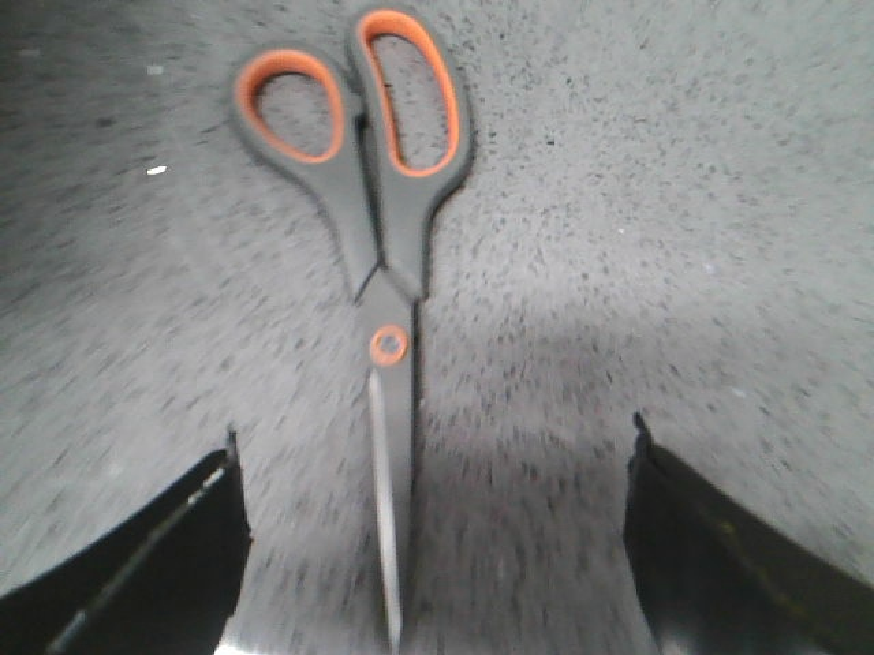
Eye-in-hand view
fingertips to the scissors near 384,238: left by 1.7cm, up by 1.9cm, forward by 10.7cm
